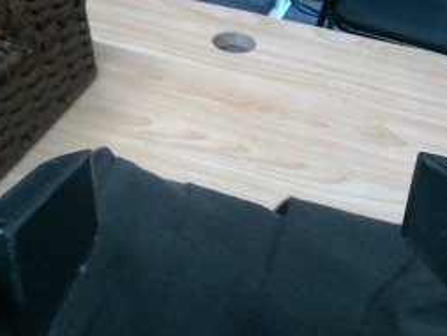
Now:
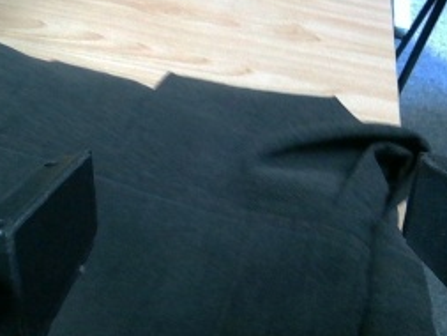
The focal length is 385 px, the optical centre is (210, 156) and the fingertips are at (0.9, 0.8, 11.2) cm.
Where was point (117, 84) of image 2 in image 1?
[247, 210]
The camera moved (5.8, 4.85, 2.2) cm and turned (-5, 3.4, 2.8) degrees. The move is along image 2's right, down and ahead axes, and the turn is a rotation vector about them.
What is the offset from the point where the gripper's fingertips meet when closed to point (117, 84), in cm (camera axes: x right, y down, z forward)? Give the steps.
Same point in image 1: (247, 210)
Lens distortion: small
Corrected for the turn = (247, 210) rotated by (5, -3.4, -2.8) degrees = (226, 175)
Shift in x = 226 − 117 = 109 px
Pixels from centre = 226 − 210 = 16 px
Depth = (focal length × move right − pixels from centre × move ahead) / shift = (385 × 5.8 − 16 × 2.2) / 109 = (2233 − 35.2) / 109 = 2197.8 / 109 = 20.2 cm
Right of the camera = (x − centre x) × depth / focal length = (117 − 210) × 20.2 / 385 = -4.9 cm
Down from the camera = (y − centre y) × depth / focal length = (84 − 156) × 20.2 / 385 = -3.8 cm
From the fingertips = (right, down, depth) − fingertips = (-4.9, -3.8, 20.2) − (0.9, 0.8, 11.2) = (-5.8, -4.6, 9.0) cm
Would closing now pinch that exact spot? no
